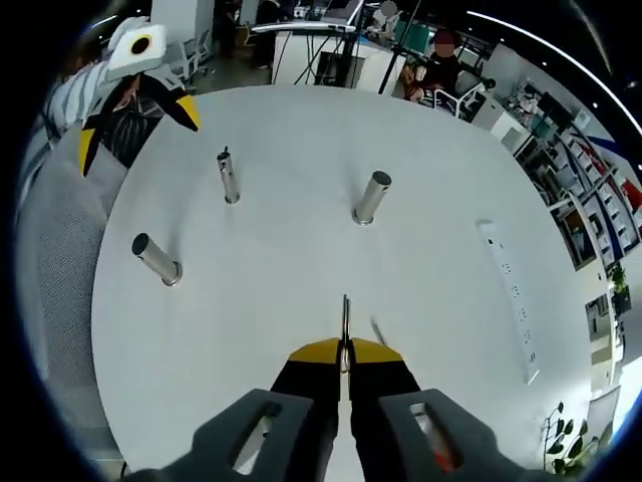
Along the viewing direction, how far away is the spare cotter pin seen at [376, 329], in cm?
18.8 centimetres
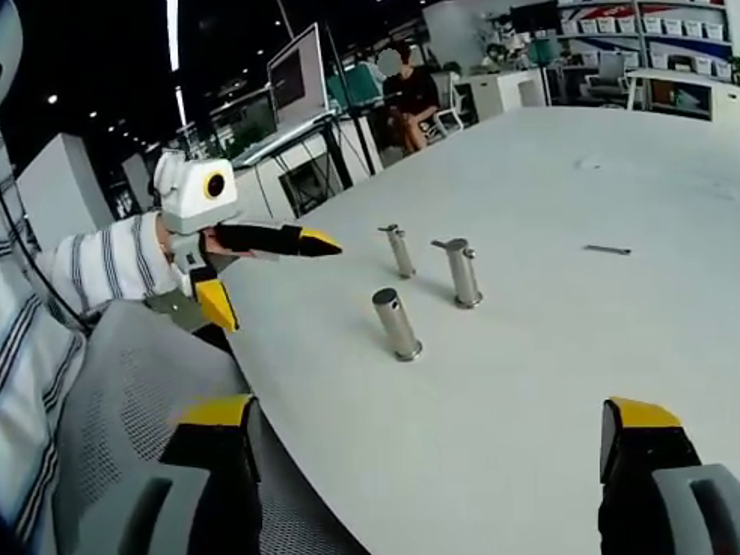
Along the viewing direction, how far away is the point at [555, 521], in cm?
11.8 centimetres
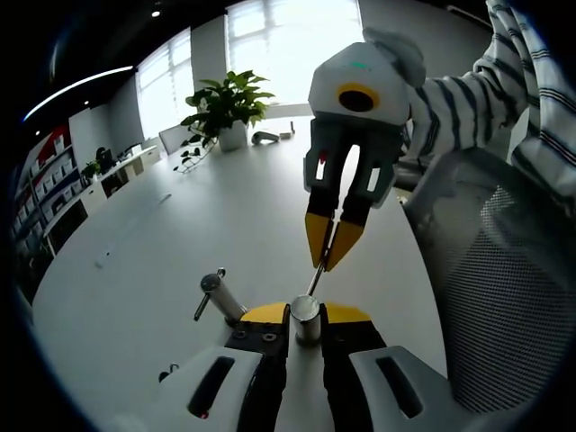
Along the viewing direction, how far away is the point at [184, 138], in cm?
131.5 centimetres
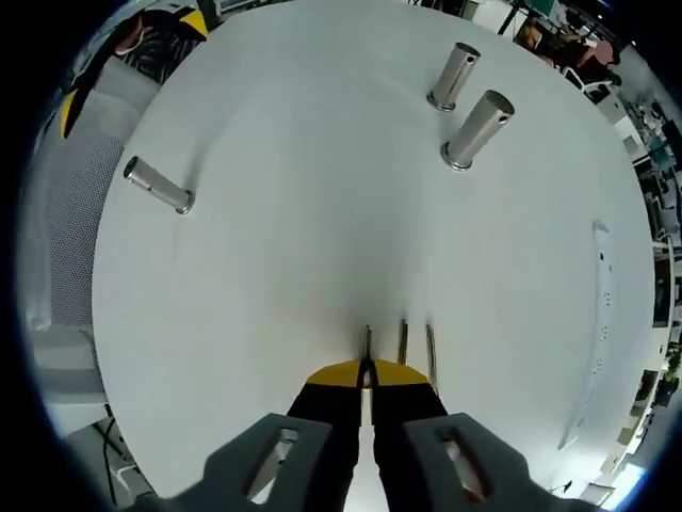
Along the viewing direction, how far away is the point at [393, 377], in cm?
8.9 centimetres
